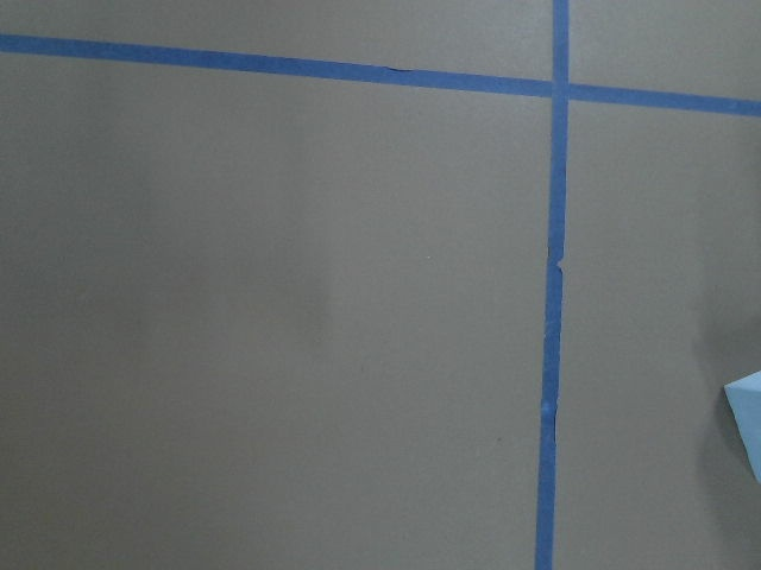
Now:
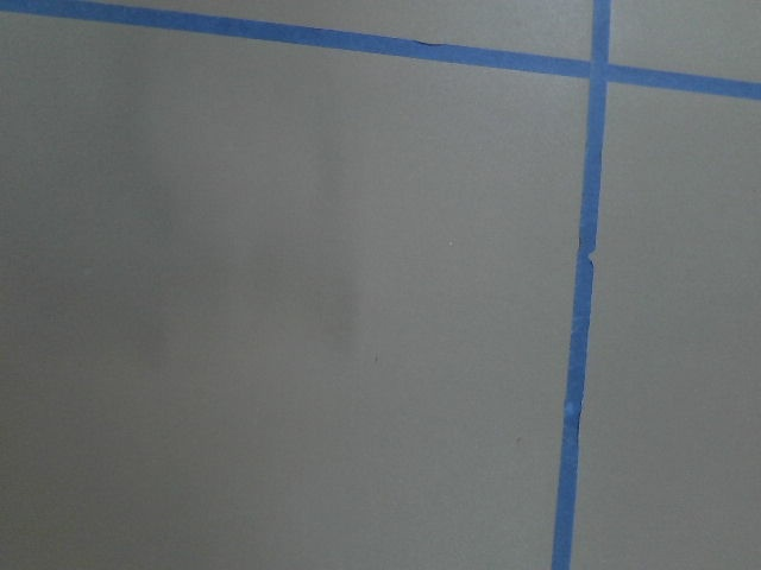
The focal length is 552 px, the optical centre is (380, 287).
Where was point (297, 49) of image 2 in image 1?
[276, 78]
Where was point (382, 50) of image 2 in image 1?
[356, 77]
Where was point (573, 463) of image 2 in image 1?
[551, 460]
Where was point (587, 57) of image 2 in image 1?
[549, 77]
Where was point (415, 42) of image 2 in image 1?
[387, 68]
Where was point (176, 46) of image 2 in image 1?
[161, 80]
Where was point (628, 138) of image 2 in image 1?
[590, 151]
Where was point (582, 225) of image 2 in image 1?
[550, 234]
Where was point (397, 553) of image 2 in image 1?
[388, 553]
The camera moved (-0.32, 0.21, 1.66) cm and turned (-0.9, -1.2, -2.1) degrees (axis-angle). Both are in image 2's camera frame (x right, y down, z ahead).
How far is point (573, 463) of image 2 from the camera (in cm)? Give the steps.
In image 1: (551, 460)
Lens distortion: small
With the camera's turn undone = (551, 460) rotated by (0.9, 1.2, 2.1) degrees = (557, 458)
Disparity in x = 557 - 573 = -16 px
Pixels from centre = 557 - 380 = 177 px
Depth = (focal length × move right - pixels from centre × move ahead) / disparity = (552 × (-0.32) - 177 × 1.66) / (-16) = (-176.64 - 293.82) / (-16) = -470.46 / (-16) = 29.4 cm
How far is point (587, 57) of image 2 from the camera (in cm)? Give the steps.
In image 1: (549, 77)
Lens distortion: small
With the camera's turn undone = (549, 77) rotated by (0.9, 1.2, 2.1) degrees = (571, 72)
Disparity in x = 571 - 587 = -16 px
Pixels from centre = 571 - 380 = 191 px
Depth = (focal length × move right - pixels from centre × move ahead) / disparity = (552 × (-0.32) - 191 × 1.66) / (-16) = (-176.64 - 317.06) / (-16) = -493.7 / (-16) = 30.9 cm
